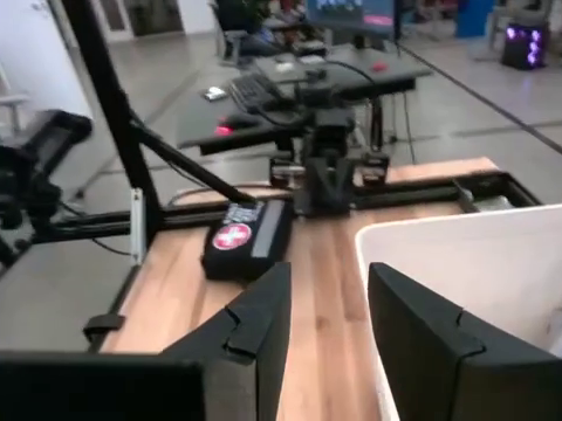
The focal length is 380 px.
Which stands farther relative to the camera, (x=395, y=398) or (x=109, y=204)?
(x=109, y=204)

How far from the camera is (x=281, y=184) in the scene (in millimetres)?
595

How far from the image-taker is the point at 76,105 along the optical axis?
3.83 m

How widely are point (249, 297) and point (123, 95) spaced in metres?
0.70

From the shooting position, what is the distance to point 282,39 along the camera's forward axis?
12.703ft

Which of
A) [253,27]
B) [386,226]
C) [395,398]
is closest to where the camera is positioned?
[395,398]

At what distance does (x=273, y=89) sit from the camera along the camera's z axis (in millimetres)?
1293

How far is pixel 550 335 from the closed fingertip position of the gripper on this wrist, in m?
0.45

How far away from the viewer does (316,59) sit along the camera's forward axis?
141.8 centimetres

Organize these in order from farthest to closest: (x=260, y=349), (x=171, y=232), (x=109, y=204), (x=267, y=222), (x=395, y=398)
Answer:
(x=109, y=204), (x=171, y=232), (x=267, y=222), (x=395, y=398), (x=260, y=349)

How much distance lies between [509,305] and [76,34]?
2.387 feet

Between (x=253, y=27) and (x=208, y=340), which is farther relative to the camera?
(x=253, y=27)

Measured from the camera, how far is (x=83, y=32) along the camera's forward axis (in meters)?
0.62

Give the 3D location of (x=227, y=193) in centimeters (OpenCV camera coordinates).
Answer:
(-10.8, -3.5, 78.0)

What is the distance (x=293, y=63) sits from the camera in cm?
141.3

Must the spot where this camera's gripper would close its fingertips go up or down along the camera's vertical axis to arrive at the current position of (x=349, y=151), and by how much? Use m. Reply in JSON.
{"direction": "up", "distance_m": 0.116}

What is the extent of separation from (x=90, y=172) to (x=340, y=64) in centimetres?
274.8

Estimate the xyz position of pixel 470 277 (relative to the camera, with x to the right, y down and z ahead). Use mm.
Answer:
(200, 71, 393)

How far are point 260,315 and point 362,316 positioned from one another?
52.0cm

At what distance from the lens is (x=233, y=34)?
4.23 meters

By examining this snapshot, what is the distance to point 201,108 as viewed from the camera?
4.453 feet

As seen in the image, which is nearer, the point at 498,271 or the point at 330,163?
the point at 498,271

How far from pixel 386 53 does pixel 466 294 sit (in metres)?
1.18

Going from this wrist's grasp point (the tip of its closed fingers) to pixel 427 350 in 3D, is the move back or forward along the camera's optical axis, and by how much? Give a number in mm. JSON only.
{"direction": "back", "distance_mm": 42}

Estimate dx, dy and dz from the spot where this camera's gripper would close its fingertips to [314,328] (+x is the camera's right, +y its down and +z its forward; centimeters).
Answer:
(3.5, 15.2, 44.1)

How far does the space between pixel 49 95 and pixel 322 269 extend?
13.091 ft

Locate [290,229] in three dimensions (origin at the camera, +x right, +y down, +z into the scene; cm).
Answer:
(2.0, 3.7, 73.0)
